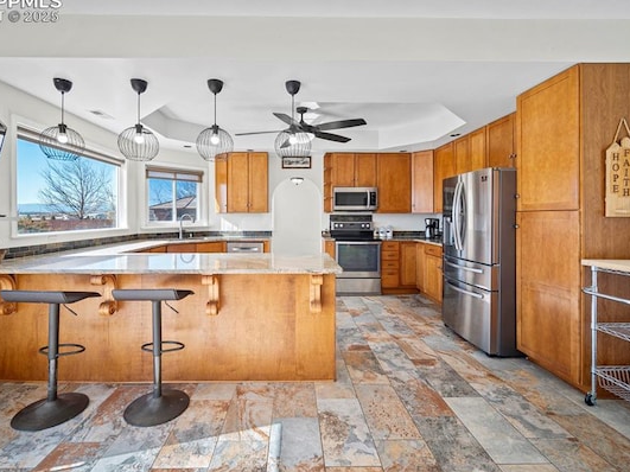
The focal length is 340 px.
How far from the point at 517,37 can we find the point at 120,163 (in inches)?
176

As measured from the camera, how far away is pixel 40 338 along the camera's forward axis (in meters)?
2.42

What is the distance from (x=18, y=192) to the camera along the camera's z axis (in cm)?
280

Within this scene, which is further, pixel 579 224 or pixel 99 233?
pixel 99 233

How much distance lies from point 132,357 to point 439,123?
180 inches

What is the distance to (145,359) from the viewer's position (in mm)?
2491

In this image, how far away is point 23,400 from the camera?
219 centimetres

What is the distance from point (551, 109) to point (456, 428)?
95.9 inches

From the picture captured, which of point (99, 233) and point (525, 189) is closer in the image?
point (525, 189)

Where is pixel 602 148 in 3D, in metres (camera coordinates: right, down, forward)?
(2.01, -0.61, 2.51)

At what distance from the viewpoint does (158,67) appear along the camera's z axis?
248 centimetres

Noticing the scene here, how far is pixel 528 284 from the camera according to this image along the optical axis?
9.96ft

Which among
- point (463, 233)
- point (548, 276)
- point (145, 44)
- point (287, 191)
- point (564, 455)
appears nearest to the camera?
point (564, 455)

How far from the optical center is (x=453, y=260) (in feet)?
12.4

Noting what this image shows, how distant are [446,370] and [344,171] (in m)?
3.67

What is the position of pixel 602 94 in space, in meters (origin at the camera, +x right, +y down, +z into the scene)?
(2.01, -1.00, 2.51)

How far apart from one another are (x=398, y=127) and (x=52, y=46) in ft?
14.5

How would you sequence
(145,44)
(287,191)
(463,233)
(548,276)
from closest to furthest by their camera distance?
(145,44) → (548,276) → (463,233) → (287,191)

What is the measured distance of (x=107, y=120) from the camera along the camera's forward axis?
355 centimetres

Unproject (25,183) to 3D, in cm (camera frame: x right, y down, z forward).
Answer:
(-265, -48, 291)

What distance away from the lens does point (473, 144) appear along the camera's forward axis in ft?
14.1

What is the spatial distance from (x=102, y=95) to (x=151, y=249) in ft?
5.80
